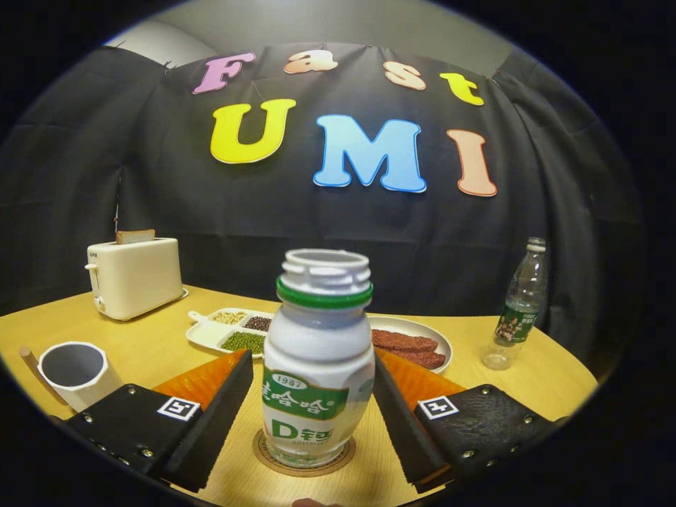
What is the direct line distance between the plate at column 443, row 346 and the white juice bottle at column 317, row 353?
about 30.8 centimeters
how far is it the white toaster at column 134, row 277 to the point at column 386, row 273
about 65.2 centimeters
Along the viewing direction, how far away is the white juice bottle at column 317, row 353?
about 8.8 centimeters
